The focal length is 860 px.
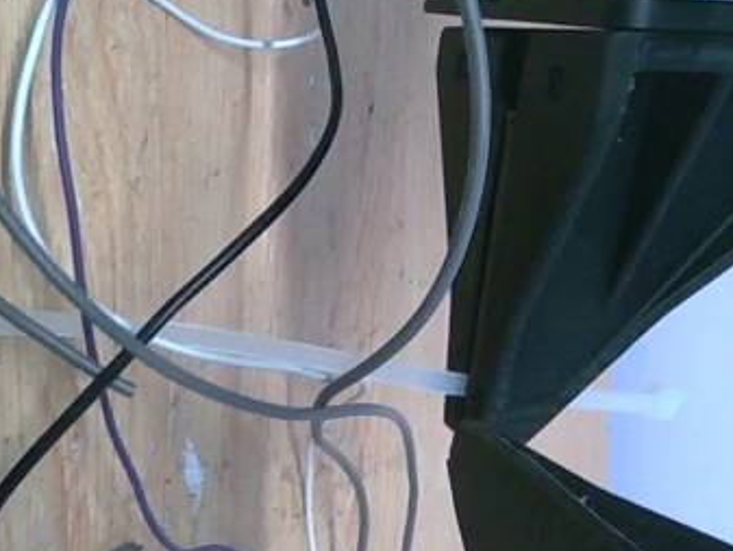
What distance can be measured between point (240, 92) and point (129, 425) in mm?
93

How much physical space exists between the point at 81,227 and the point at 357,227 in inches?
4.80

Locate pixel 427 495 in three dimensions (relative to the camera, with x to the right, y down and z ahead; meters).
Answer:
(0.023, 0.084, 0.328)

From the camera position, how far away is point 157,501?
0.192 metres

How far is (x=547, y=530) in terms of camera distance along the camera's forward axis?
0.363 ft

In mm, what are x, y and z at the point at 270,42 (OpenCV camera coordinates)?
(-27, -64, 238)

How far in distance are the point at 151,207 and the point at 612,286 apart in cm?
10.0

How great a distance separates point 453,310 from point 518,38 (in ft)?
0.174

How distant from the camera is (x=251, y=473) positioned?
22.6 cm

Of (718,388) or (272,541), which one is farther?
(718,388)

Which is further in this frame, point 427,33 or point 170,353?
point 427,33

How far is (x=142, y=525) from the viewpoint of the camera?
0.613ft

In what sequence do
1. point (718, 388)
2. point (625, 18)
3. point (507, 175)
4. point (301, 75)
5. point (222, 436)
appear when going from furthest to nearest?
1. point (718, 388)
2. point (301, 75)
3. point (222, 436)
4. point (507, 175)
5. point (625, 18)

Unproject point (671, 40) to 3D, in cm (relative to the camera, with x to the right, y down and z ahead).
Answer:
(4.5, -3.5, 13.9)

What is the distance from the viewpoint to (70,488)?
6.62 inches

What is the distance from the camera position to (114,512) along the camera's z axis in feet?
0.587

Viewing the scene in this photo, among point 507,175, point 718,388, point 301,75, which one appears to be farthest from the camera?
point 718,388

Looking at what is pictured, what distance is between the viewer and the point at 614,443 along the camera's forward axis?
644mm

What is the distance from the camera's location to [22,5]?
0.529ft

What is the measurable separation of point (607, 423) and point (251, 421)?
0.403m

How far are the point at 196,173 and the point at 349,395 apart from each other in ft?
0.320

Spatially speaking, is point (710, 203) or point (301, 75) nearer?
point (710, 203)

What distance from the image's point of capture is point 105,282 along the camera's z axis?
18.0cm
